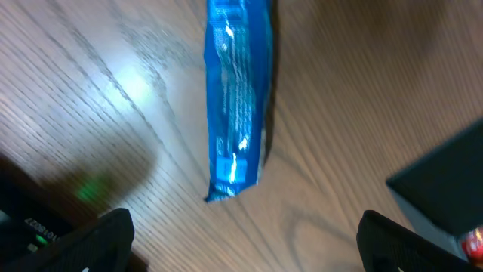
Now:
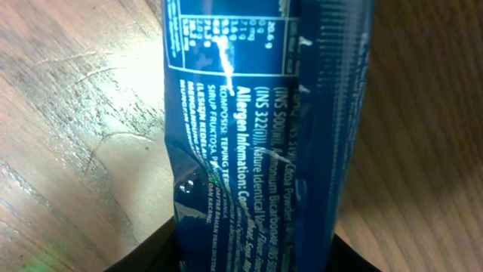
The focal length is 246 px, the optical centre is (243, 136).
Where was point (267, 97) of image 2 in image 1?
[238, 29]
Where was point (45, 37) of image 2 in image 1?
[145, 19]
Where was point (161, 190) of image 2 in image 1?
[191, 95]
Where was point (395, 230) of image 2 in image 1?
[307, 116]
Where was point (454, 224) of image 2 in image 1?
[334, 111]
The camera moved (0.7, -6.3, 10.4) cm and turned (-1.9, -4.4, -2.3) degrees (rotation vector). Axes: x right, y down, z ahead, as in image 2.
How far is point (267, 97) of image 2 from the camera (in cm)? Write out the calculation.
Match in image 1: (238, 29)
Lens distortion: small
With the camera's turn undone = (238, 29) rotated by (1.9, 4.4, 2.3) degrees = (262, 19)
Parallax in y = 19 - 97 = -78 px
Pixels from centre = 19 - 136 = -117 px
Depth = (focal length · move down - pixels from centre · move ahead) / parallax = (246 · (-6.3) - (-117) · 10.4) / (-78) = (-1549.8 - (-1216.8)) / (-78) = -333 / (-78) = 4.3 cm
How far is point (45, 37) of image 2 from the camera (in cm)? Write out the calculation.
Match in image 1: (145, 19)
Lens distortion: small
With the camera's turn undone = (145, 19) rotated by (1.9, 4.4, 2.3) degrees = (170, 9)
Parallax in x = 170 - 45 = 125 px
Pixels from centre = 170 - 243 = -73 px
Depth = (focal length · move right - pixels from centre · move ahead) / parallax = (246 · 0.7 - (-73) · 10.4) / 125 = (172.2 - (-759.2)) / 125 = 931.4 / 125 = 7.5 cm
